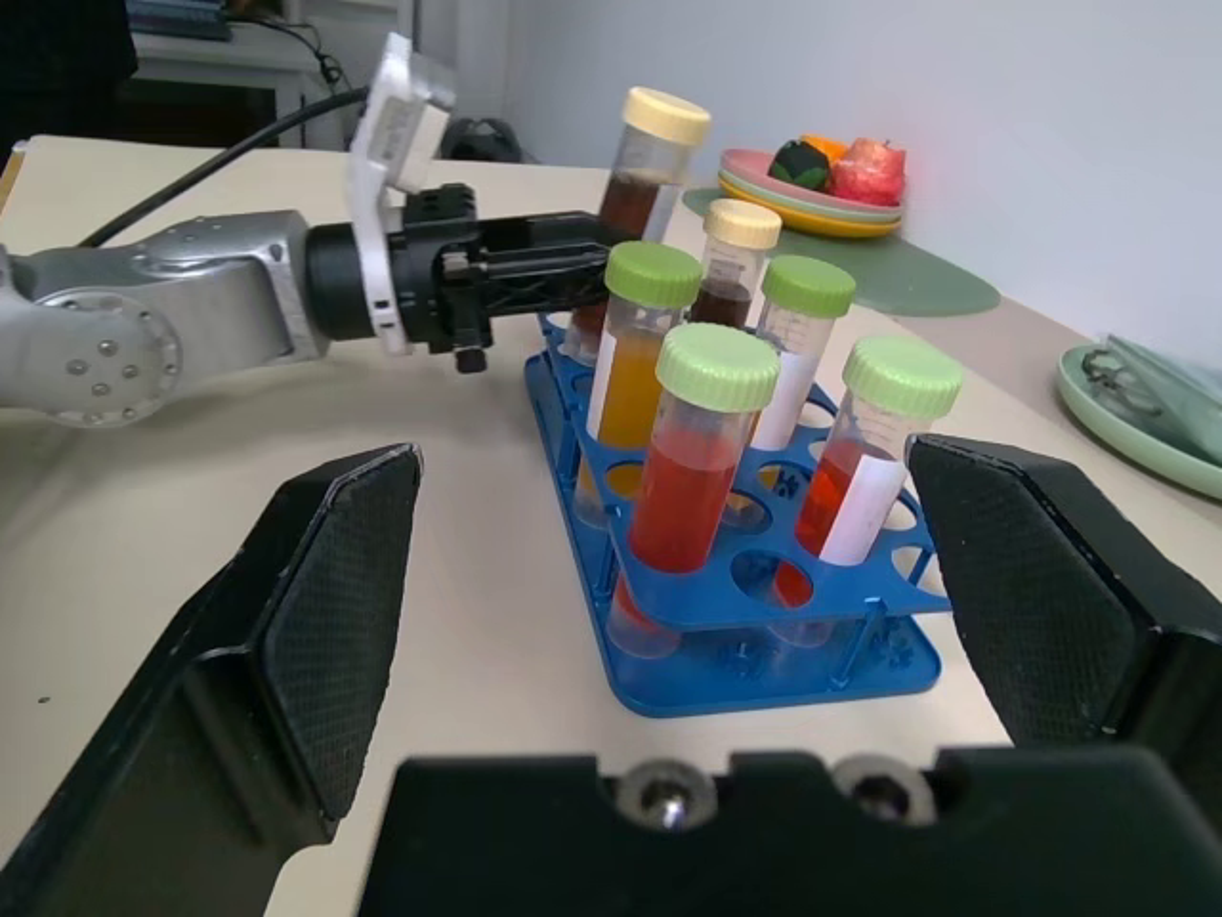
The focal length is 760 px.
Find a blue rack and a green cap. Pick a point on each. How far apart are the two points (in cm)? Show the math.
Blue rack: at (728, 667), depth: about 25.6 cm
Green cap: at (715, 367), depth: about 19.7 cm
Offset in the image plane: about 9.5 cm
Depth offset = 25.6 - 19.7 = 5.9 cm
Straight-line distance = sqrt(offset in the image plane^2 + depth offset^2) = sqrt(9.5^2 + 5.9^2) = 11.2 cm
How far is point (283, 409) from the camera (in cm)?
34.8
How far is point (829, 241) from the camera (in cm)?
73.9
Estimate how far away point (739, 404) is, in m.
0.197
